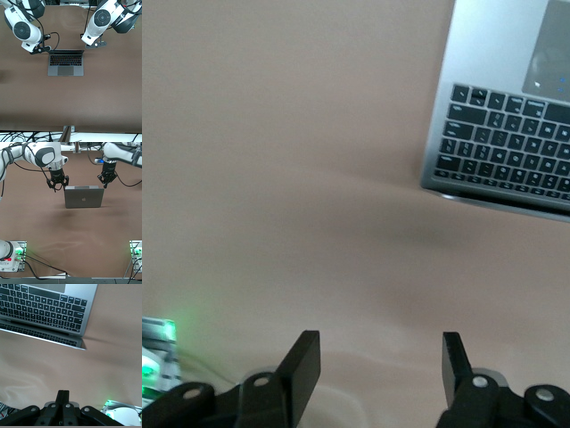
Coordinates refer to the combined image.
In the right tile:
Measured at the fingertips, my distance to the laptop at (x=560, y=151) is 313mm.
